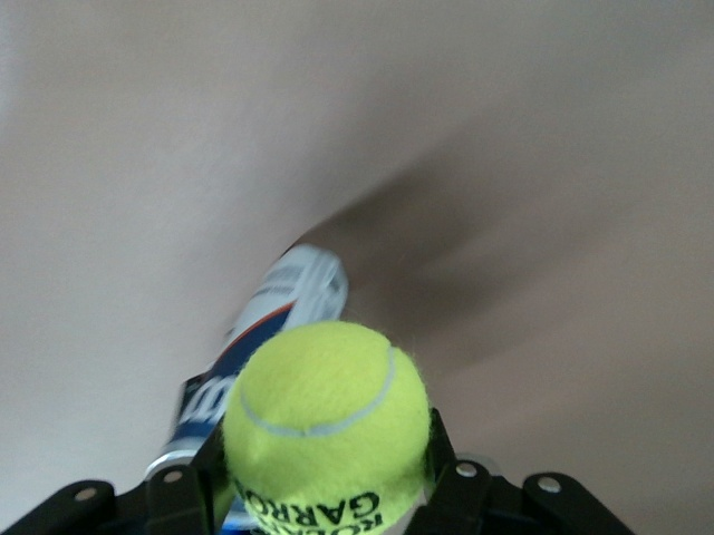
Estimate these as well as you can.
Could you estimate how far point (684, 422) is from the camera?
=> ~44.2cm
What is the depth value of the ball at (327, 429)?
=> ~11.8cm
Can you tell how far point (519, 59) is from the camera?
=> ~27.7cm
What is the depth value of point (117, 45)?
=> ~31.6cm
